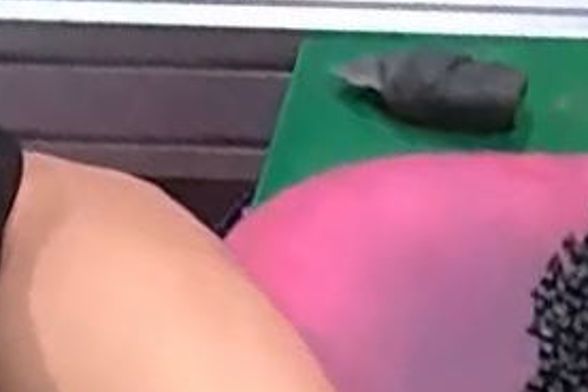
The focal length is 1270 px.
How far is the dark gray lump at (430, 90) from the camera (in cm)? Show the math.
Opposite edges: (333, 70), (521, 106)
True size ≈ 7.0 cm
Apparent size = √((521 − 333)² + (106 − 70)²) = 191 px
Distance = focal length × true size / apparent size = 1270 × 7.0 / 191 = 46.5 cm
